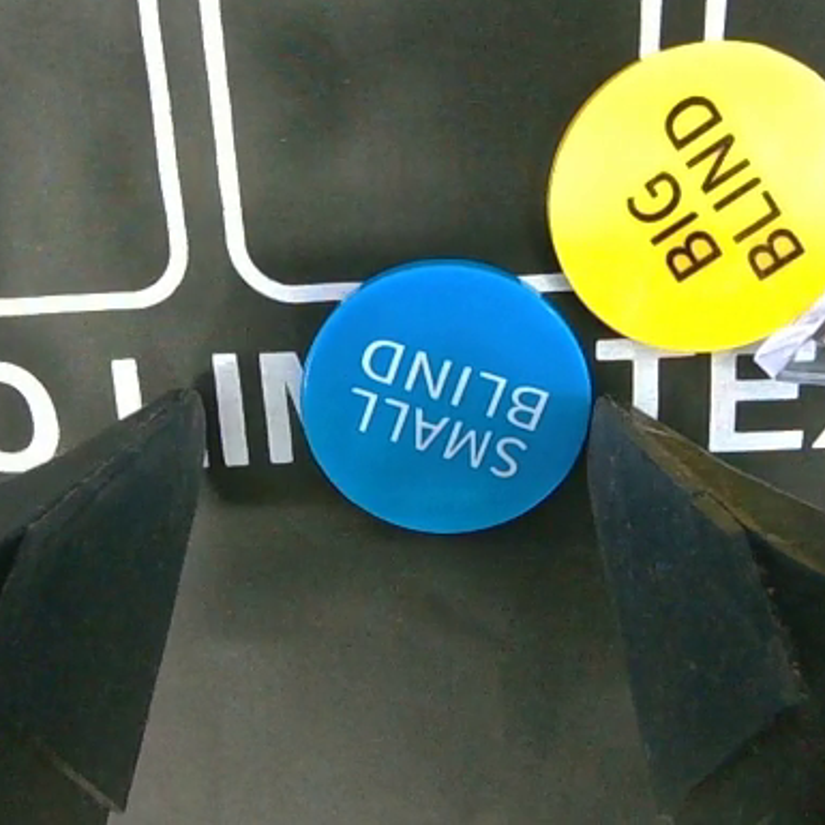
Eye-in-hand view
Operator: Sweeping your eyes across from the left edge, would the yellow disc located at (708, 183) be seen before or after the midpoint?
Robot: after
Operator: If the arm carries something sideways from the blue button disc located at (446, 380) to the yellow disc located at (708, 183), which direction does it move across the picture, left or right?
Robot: right
